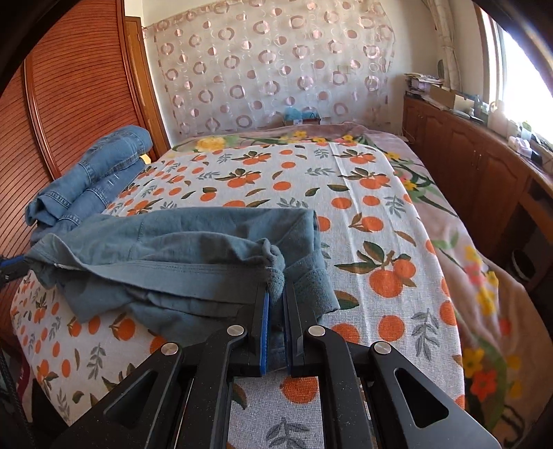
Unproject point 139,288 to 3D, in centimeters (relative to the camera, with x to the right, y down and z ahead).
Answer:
(-9.5, 3.8, 12.3)

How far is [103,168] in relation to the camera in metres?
0.289

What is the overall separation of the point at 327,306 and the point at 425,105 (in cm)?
187.8

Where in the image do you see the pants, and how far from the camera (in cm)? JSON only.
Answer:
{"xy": [180, 249], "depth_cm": 13.9}

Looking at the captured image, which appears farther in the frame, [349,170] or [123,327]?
[349,170]

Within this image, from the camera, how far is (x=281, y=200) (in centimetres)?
21.8

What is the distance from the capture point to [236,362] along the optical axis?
0.062 metres

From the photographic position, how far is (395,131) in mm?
1654

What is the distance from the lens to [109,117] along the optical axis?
0.748m

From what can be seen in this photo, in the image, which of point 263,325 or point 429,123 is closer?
point 263,325

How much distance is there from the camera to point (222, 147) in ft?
3.648

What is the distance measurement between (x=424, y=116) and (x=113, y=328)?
1994 millimetres

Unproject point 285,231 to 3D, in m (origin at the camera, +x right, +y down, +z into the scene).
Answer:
(0.008, -0.002, 0.155)

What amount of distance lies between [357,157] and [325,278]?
0.228 m

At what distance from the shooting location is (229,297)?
116mm

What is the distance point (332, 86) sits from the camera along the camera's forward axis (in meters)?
1.511

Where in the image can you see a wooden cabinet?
(484,165)

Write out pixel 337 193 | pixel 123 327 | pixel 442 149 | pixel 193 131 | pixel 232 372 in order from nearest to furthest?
pixel 232 372
pixel 123 327
pixel 337 193
pixel 442 149
pixel 193 131

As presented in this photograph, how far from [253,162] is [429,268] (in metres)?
0.259
